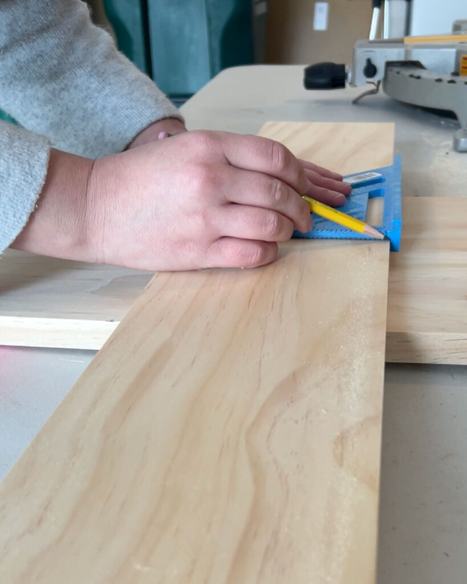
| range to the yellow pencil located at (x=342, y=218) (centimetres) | 58.4 |
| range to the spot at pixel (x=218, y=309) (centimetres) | 51.9 |
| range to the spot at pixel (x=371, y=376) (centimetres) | 46.1 |
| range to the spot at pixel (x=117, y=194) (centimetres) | 55.4 |
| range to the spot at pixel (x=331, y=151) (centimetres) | 76.7 |
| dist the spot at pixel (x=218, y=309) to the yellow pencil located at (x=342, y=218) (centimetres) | 11.3 |
